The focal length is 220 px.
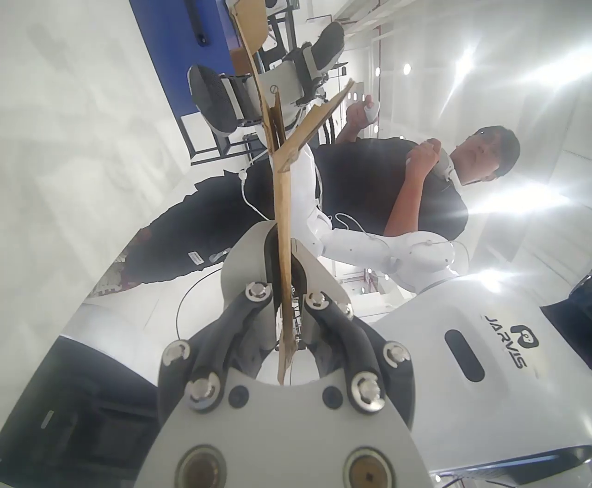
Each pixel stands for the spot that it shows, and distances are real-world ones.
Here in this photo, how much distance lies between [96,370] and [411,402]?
2.664ft

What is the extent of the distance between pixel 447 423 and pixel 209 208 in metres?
0.785

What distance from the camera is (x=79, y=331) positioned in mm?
531

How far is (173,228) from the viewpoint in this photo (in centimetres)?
78.1

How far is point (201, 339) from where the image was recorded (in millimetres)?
77

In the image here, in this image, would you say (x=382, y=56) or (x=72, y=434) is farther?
(x=382, y=56)

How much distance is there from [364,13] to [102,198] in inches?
314.21

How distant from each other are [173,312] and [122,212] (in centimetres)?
133.3

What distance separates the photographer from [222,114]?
0.666 ft

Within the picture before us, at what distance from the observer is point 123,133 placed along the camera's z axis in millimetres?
330

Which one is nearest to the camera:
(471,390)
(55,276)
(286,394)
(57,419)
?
(286,394)

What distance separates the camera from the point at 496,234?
4.005m

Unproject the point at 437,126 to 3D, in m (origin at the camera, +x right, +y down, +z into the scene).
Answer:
(3.502, -2.745, 4.969)

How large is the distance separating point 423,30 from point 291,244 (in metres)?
7.177

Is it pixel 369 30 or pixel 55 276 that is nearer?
pixel 55 276

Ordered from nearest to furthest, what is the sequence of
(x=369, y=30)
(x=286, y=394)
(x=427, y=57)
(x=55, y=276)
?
(x=286, y=394), (x=55, y=276), (x=427, y=57), (x=369, y=30)

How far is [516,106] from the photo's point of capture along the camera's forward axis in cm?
347.5

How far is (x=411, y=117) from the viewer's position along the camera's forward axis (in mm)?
5530

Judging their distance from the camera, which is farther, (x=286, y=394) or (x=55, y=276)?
(x=55, y=276)

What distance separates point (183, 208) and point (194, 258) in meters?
0.185

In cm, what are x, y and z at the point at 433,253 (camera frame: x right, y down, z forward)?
(31.2, 2.0, 46.5)

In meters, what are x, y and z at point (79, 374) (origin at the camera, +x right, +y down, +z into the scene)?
(-0.560, 0.351, 0.551)

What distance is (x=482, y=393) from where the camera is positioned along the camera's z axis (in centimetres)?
25.3
